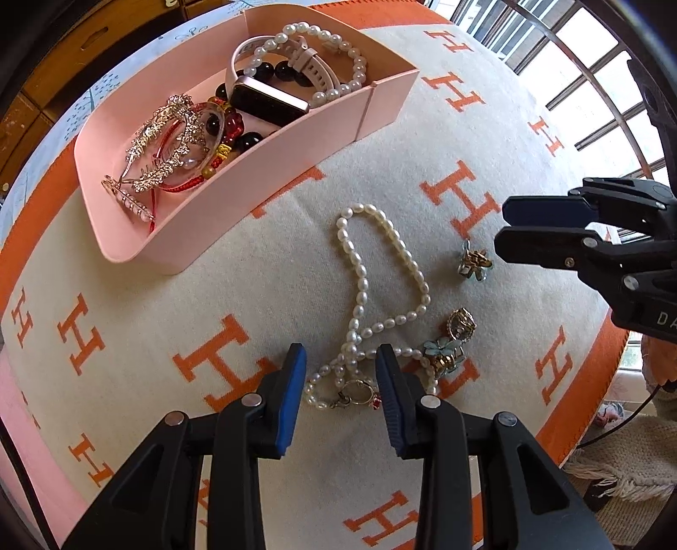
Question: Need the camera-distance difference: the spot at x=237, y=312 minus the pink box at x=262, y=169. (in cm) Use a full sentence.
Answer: Measured from the camera, the spot at x=237, y=312 sits behind the pink box at x=262, y=169 by 2.3 centimetres.

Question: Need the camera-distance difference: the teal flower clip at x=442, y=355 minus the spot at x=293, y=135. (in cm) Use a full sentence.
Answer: Measured from the camera, the teal flower clip at x=442, y=355 sits behind the spot at x=293, y=135 by 2.7 centimetres.

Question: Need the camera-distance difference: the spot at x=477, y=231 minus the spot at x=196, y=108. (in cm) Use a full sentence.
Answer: Measured from the camera, the spot at x=477, y=231 sits behind the spot at x=196, y=108 by 3.7 centimetres.

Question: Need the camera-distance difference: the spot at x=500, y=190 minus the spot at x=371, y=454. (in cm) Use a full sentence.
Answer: Measured from the camera, the spot at x=500, y=190 sits behind the spot at x=371, y=454 by 2.5 centimetres.

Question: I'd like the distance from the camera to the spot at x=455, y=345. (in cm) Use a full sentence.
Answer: The z-distance from the camera to the spot at x=455, y=345 is 12.6 centimetres.

